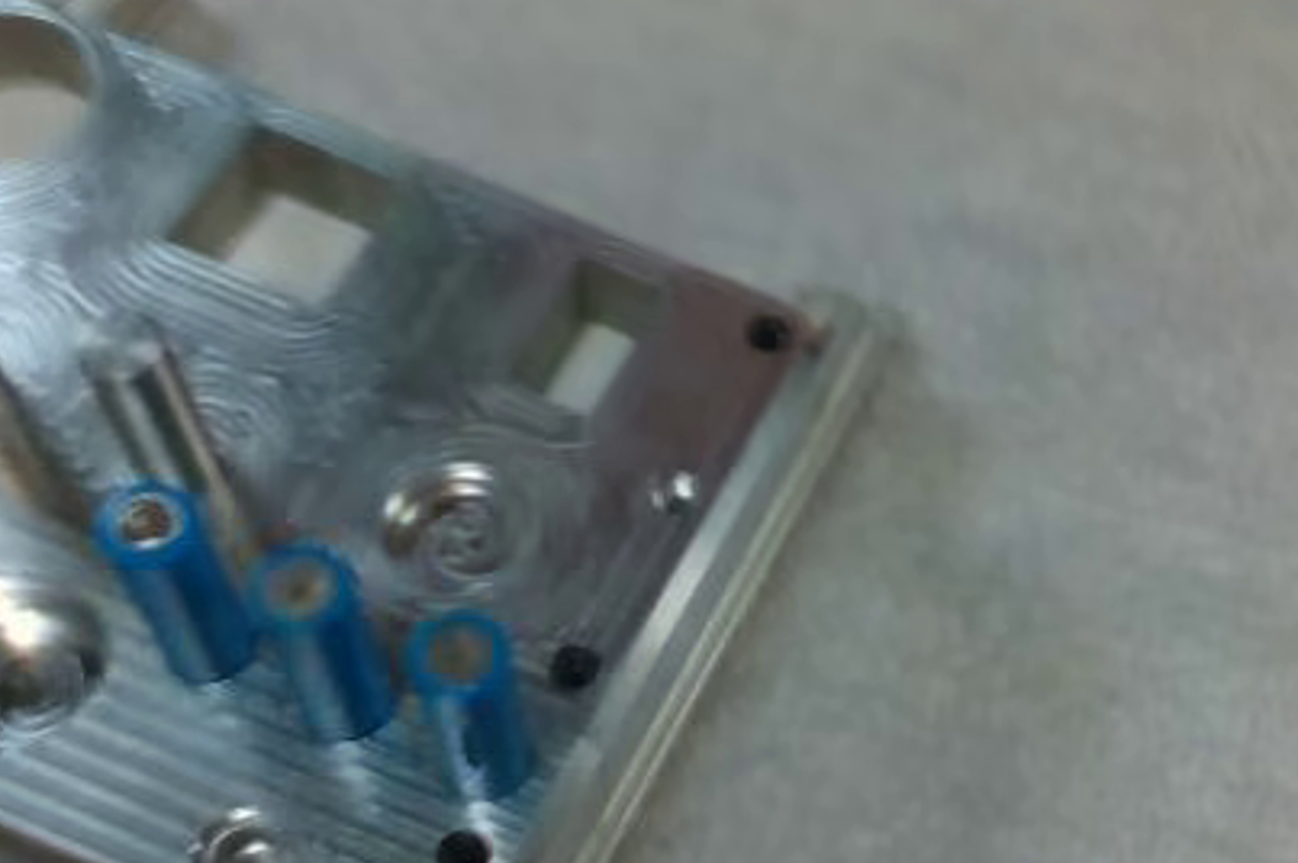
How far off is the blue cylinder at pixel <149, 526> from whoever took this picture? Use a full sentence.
The camera sees the blue cylinder at pixel <149, 526> at a depth of 365 mm.
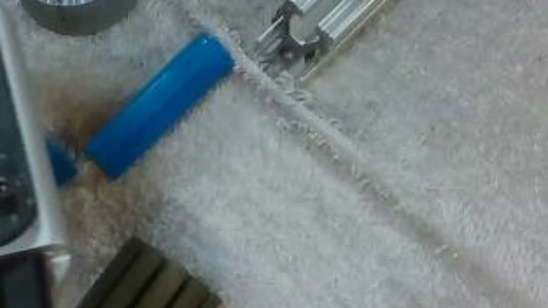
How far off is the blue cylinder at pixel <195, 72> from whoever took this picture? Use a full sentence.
The camera sees the blue cylinder at pixel <195, 72> at a depth of 398 mm.
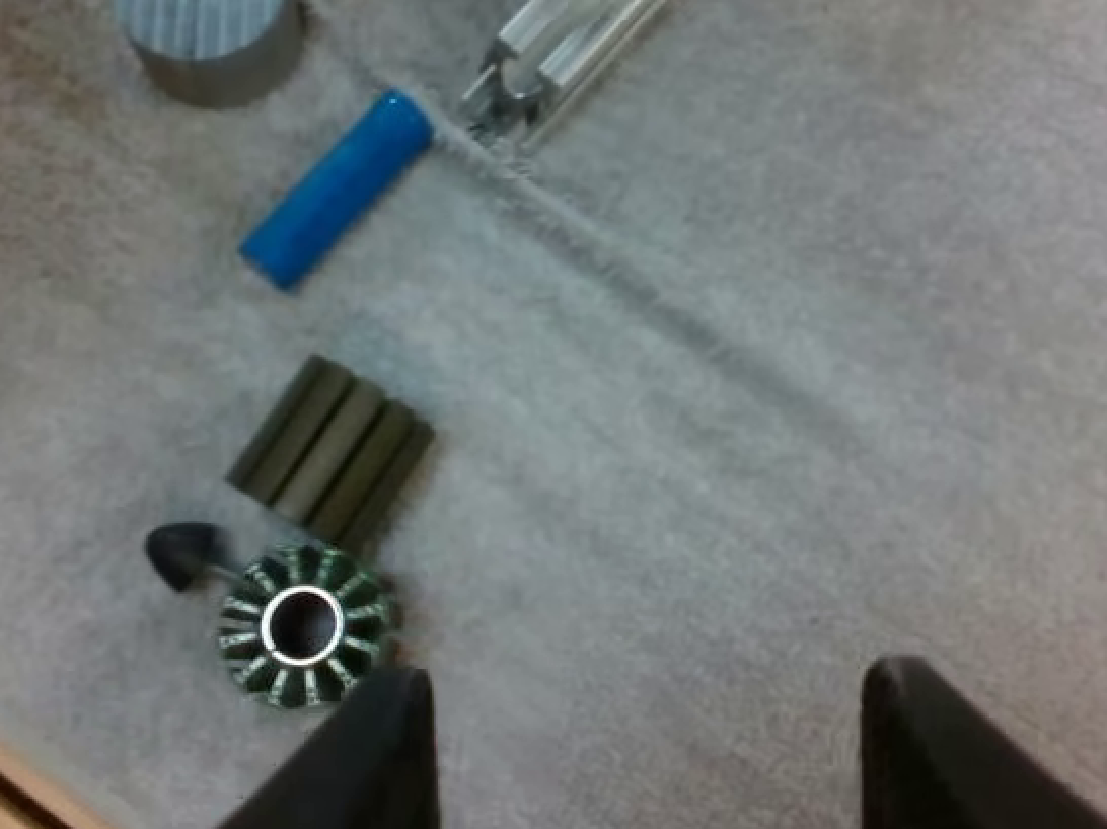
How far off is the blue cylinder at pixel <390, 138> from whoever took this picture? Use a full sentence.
The camera sees the blue cylinder at pixel <390, 138> at a depth of 353 mm.
